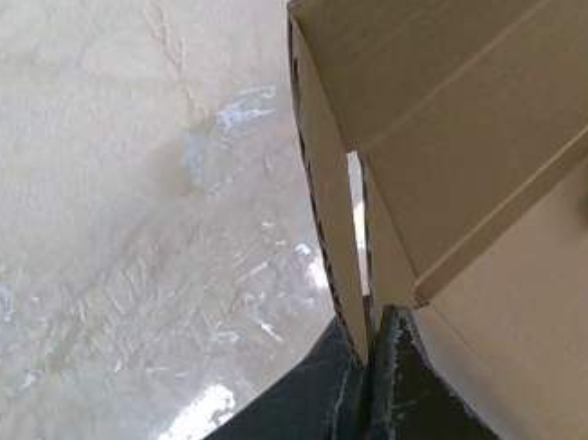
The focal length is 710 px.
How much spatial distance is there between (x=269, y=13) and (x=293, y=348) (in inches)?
5.06

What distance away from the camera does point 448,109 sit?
0.135 metres

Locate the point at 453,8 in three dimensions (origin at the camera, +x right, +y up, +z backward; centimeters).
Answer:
(2.5, 3.3, -10.6)

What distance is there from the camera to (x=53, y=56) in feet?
0.925

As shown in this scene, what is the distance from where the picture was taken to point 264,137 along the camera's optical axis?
0.884 ft

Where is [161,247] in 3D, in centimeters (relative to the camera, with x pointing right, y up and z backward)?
(-4.7, -1.0, -26.7)

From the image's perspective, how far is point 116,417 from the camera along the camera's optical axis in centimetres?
25.9

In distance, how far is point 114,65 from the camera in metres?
0.279

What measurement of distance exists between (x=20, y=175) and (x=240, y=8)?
10.2 centimetres

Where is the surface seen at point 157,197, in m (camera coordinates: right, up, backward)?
(-0.049, 0.008, -0.270)

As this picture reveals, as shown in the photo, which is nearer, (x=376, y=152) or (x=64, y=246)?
(x=376, y=152)

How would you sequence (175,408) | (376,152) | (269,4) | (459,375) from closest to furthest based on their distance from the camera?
1. (376,152)
2. (459,375)
3. (175,408)
4. (269,4)

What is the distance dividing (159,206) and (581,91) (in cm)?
15.6

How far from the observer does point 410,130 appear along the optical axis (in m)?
0.131

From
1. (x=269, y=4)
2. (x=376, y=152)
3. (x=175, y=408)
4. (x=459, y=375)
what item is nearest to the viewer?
(x=376, y=152)

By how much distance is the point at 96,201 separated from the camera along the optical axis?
0.272 metres

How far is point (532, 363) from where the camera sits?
9.58 inches

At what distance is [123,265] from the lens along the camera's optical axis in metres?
0.267

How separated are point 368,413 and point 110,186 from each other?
20.1 centimetres

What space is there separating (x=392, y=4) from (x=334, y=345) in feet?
0.180

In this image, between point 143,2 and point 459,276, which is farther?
point 143,2

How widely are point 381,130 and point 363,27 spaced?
1.25 inches

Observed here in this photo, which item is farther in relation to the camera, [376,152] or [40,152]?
[40,152]
